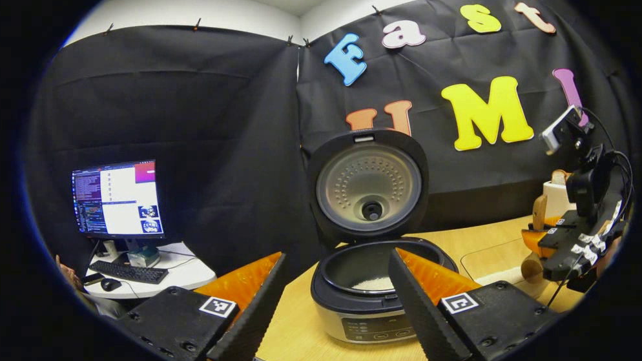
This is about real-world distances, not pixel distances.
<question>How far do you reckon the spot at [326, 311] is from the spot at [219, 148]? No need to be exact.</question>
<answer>Approximately 83 cm</answer>
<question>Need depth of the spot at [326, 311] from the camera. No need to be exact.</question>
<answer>Approximately 21 cm</answer>
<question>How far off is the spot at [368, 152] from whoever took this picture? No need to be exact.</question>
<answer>Approximately 33 cm</answer>
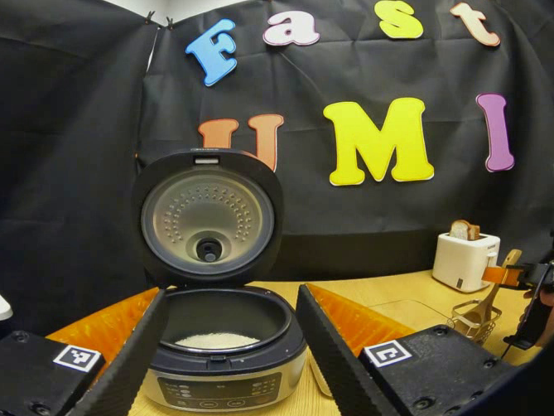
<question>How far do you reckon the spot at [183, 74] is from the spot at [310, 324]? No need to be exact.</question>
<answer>Approximately 110 cm</answer>
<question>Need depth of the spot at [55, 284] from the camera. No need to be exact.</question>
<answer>Approximately 63 cm</answer>
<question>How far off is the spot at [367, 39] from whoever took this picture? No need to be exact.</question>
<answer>Approximately 69 cm</answer>
